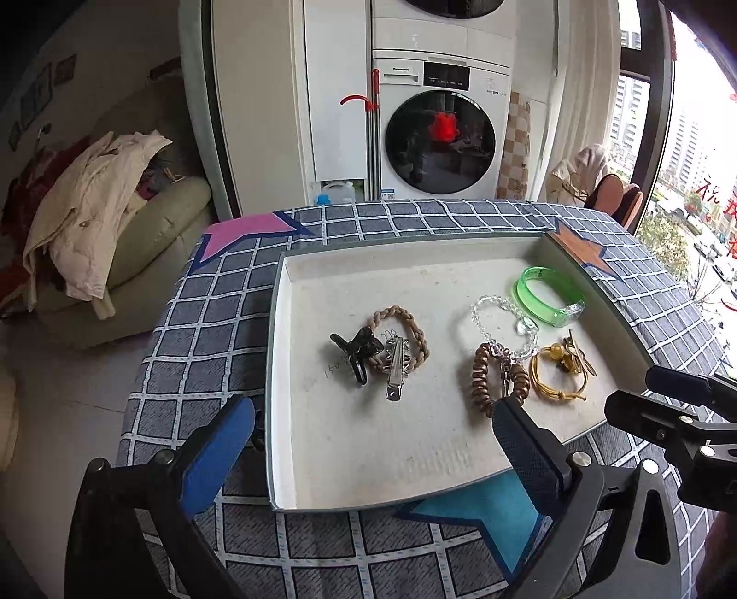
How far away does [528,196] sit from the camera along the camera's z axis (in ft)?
4.216

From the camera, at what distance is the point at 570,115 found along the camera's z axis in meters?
0.752

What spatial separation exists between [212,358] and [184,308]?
84 millimetres

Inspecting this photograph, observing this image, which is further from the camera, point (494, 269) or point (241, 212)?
point (241, 212)

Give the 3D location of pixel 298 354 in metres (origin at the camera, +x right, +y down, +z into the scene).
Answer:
(-0.055, 0.029, 0.208)

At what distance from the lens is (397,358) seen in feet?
0.628

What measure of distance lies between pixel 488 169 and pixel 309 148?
0.801 m

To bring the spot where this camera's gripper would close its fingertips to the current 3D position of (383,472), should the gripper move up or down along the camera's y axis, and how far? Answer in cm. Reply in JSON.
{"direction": "down", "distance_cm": 5.6}

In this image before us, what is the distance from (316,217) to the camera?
0.359 m

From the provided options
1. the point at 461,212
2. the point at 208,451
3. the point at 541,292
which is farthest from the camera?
the point at 461,212

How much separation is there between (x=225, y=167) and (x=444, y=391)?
1005mm

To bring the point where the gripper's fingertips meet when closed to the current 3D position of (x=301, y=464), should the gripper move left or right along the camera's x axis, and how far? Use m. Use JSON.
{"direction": "left", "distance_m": 0.042}

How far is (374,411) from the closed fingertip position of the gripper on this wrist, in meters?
0.051

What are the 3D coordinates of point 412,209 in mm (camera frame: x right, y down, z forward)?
(56, -145, 369)

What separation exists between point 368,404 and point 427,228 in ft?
0.789

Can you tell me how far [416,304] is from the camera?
0.240 meters

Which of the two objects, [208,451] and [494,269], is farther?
[494,269]

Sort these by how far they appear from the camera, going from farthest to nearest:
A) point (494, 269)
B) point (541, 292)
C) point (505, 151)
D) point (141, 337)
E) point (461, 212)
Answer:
1. point (505, 151)
2. point (141, 337)
3. point (461, 212)
4. point (494, 269)
5. point (541, 292)

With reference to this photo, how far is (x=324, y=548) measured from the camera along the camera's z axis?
0.116 meters

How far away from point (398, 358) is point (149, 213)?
858mm

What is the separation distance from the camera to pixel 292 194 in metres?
0.905

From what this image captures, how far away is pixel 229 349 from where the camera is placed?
0.705 feet

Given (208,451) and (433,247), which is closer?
(208,451)

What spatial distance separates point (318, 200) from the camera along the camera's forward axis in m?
1.123

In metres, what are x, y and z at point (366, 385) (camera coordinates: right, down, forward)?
(-0.004, 0.047, 0.187)

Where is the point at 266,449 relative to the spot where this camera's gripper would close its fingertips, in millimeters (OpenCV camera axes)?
(-52, 32, -6)

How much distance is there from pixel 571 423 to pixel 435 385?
0.356 ft
